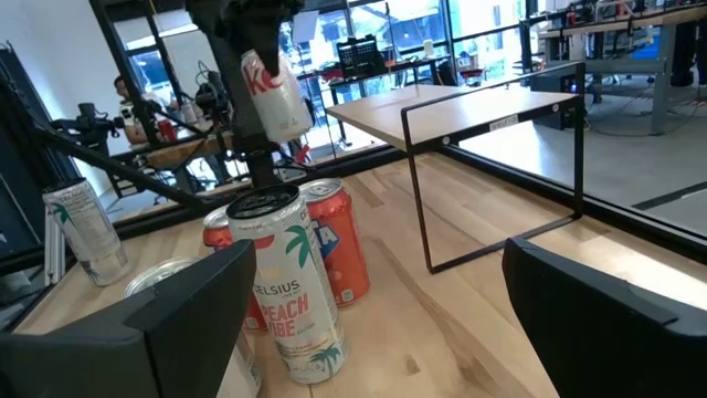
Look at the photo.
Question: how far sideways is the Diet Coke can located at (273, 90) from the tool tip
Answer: Approximately 11 centimetres to the left.

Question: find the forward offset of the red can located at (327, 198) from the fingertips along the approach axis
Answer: About 21 centimetres.

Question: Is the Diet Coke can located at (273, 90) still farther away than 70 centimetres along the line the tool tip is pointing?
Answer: no

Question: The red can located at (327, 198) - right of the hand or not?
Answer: no

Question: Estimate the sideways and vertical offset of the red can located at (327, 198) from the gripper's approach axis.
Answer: Move 3 centimetres to the left and 6 centimetres down.

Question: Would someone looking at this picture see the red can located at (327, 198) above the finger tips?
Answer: Yes.

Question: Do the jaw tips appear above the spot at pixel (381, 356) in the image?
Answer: Yes.

